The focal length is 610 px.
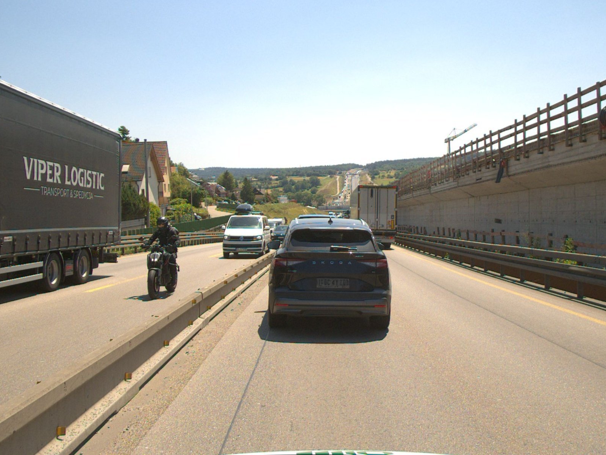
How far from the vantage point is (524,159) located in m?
26.0

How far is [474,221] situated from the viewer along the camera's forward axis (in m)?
38.4

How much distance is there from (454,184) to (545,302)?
1076 inches

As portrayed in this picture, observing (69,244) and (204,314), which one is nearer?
(204,314)

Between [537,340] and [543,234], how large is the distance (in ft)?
51.2

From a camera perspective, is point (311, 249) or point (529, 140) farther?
point (529, 140)

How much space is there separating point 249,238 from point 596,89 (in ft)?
52.1

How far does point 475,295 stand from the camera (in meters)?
13.7

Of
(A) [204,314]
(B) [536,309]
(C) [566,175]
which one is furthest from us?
(C) [566,175]

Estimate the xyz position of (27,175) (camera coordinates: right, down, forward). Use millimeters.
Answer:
(-5510, -993, 12337)

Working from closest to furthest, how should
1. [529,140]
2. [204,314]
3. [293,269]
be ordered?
1. [293,269]
2. [204,314]
3. [529,140]

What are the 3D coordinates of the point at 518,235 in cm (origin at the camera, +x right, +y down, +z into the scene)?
(920, 31, 2596)

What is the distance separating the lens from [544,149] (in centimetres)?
2374

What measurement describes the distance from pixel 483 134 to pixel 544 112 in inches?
306

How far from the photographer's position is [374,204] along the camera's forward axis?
3968cm

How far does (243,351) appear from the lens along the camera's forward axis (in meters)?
7.48

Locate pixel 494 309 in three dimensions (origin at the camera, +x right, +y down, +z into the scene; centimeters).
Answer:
(359, 147, 1143)

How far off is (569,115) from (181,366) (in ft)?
61.2

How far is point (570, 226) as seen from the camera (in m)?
24.0

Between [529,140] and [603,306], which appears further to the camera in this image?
[529,140]

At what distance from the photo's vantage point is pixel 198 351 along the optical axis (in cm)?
744

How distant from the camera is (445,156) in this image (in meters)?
41.1

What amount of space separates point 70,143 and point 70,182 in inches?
34.4
